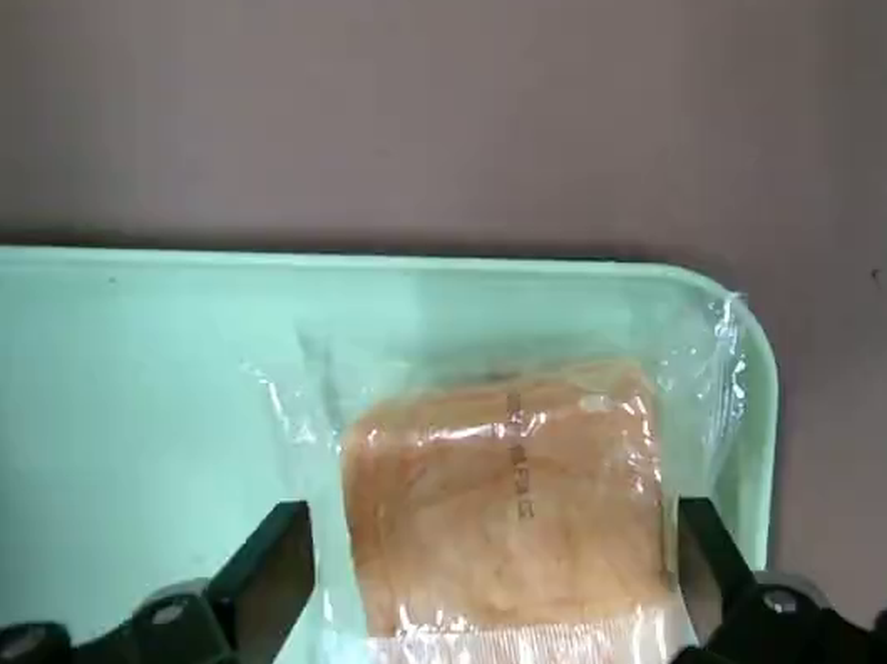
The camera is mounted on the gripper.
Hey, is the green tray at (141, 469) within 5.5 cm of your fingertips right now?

no

